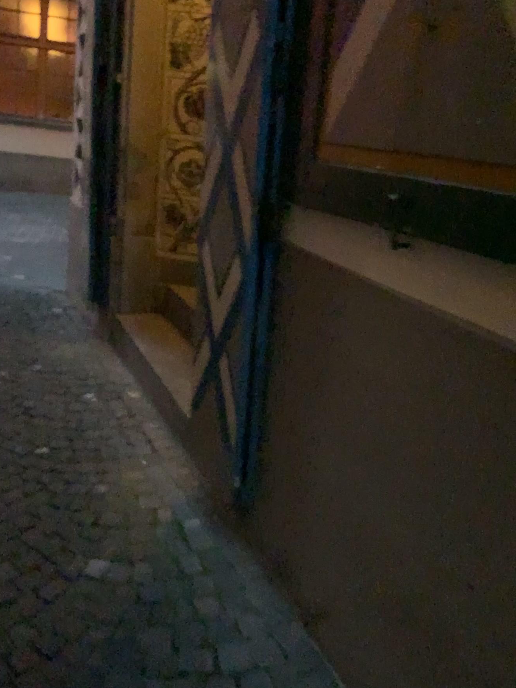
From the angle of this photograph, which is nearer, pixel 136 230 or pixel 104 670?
pixel 104 670

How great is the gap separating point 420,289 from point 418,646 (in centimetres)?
72

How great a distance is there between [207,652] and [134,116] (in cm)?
261

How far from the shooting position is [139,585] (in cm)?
182

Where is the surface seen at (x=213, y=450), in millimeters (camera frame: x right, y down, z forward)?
(-149, 352, 2094)

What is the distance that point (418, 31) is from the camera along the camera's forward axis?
1.13 meters

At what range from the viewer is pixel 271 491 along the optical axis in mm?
1872

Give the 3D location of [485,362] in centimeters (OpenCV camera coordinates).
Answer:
(39, 3, 107)

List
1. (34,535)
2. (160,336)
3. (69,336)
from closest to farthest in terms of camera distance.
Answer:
(34,535) < (160,336) < (69,336)

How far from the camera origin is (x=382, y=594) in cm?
138

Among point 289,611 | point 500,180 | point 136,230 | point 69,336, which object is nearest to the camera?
point 500,180

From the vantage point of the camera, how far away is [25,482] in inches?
90.1

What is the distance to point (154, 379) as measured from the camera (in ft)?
9.73

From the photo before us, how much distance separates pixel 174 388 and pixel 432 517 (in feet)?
5.28

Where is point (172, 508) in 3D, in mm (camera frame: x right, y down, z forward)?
(-298, 571, 2196)

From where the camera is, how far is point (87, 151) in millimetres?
3359

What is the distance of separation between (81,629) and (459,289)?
1.29 meters

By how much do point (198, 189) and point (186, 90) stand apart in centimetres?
52

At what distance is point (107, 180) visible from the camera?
3.44 metres

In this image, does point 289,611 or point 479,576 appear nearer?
point 479,576

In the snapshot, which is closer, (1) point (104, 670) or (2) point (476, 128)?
(2) point (476, 128)

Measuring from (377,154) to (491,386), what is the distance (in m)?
0.53

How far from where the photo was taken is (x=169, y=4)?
10.3 feet
